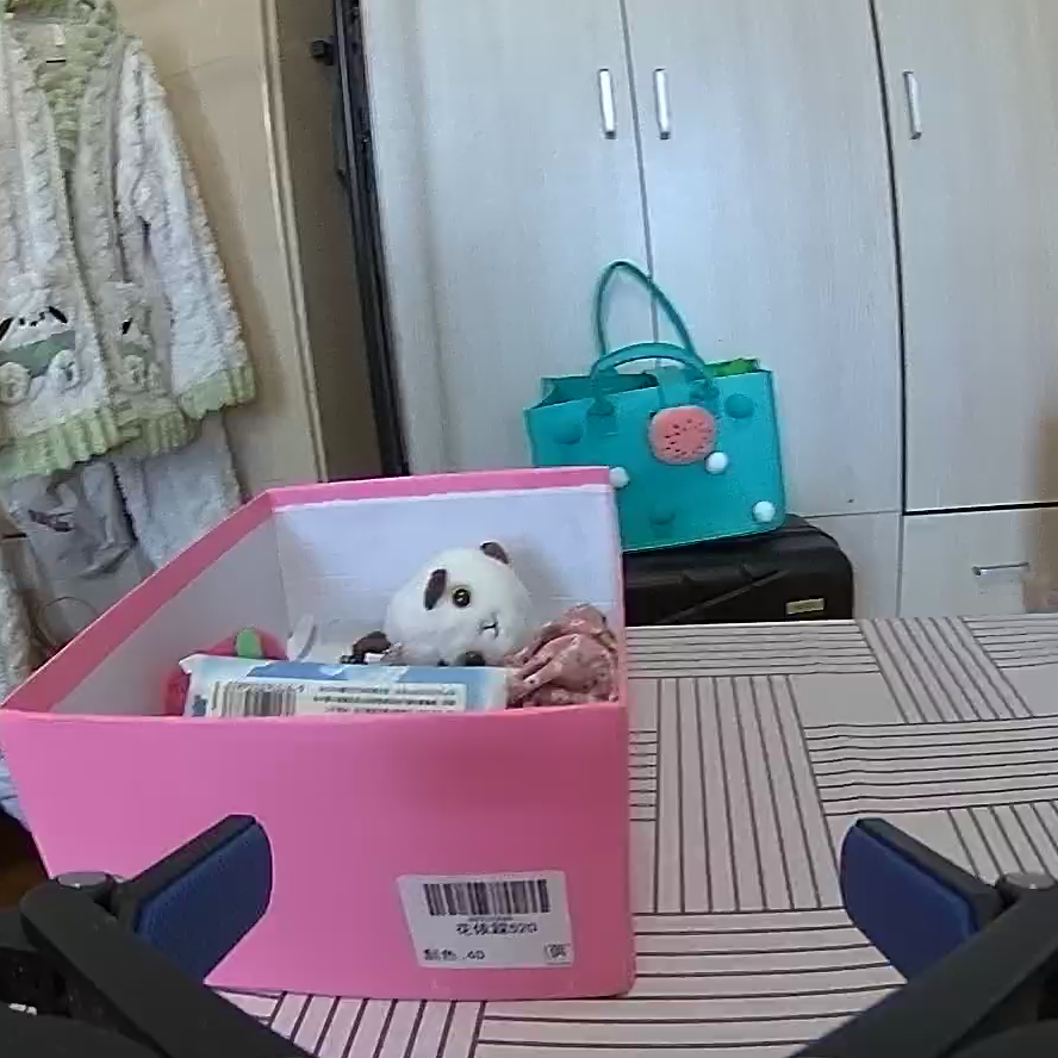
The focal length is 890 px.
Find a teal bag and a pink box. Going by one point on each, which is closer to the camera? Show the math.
Teal bag: pixel (684, 440), depth ≈ 96.8 cm
Pink box: pixel (360, 806), depth ≈ 23.5 cm
Depths: 23.5 < 96.8
Answer: pink box
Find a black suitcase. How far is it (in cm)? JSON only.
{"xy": [790, 574], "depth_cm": 100.5}
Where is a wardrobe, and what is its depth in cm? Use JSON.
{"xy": [803, 100], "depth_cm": 98.2}
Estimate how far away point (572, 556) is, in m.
0.49
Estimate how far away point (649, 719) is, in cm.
43.2
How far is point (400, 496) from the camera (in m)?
0.48
